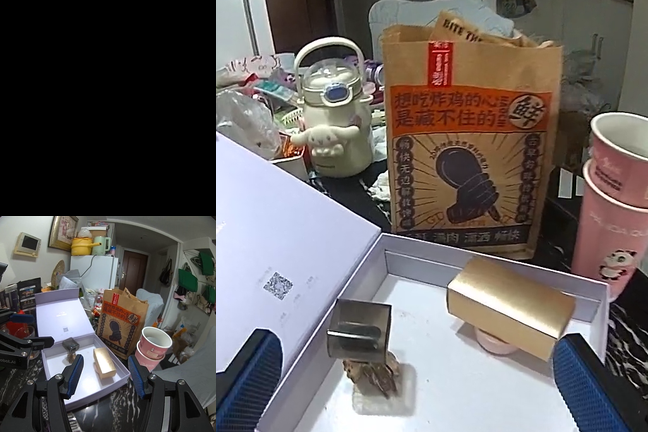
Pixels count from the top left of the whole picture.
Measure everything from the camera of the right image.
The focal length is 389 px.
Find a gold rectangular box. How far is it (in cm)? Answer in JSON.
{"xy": [510, 316], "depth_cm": 29.0}
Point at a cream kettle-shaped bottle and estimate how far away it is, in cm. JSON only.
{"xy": [334, 111], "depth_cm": 47.7}
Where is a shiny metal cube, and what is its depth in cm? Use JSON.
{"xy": [360, 330], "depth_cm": 27.0}
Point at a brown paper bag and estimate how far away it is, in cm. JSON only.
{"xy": [468, 136], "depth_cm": 32.7}
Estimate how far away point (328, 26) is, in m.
3.497
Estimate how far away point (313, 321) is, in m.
0.295
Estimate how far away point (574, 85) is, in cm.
181.2
